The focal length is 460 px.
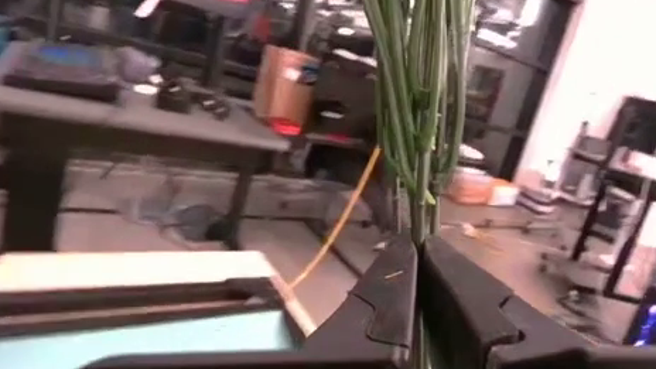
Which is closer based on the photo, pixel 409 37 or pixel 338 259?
pixel 409 37

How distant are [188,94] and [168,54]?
2.543 meters

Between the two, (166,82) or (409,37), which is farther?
(166,82)

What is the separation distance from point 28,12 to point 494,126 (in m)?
3.565

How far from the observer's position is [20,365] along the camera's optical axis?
419mm

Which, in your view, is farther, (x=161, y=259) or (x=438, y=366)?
(x=161, y=259)

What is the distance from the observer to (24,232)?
2.414 ft

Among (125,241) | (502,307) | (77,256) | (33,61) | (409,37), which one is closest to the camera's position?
(502,307)

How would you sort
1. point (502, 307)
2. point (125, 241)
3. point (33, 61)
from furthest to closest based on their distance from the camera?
point (125, 241) → point (33, 61) → point (502, 307)

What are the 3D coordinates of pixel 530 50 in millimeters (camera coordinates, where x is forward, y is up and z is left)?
(3948, 1216, -1835)

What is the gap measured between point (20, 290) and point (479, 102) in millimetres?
4014

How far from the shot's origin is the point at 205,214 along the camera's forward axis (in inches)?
102.67

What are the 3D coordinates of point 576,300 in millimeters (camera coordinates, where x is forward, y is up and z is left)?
(2847, -762, -1627)

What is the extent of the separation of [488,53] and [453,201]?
1.351 m

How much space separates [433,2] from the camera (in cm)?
10.3

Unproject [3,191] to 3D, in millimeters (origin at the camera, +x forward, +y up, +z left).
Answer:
(703, -9, 454)

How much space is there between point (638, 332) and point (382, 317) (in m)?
2.918

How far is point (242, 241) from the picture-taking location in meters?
2.610

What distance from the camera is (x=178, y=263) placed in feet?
2.076

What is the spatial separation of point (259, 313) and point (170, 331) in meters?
0.102

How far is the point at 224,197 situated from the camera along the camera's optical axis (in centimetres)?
301.8

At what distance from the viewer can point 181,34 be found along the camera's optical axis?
3210 mm

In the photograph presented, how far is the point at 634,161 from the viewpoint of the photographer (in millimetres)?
2371
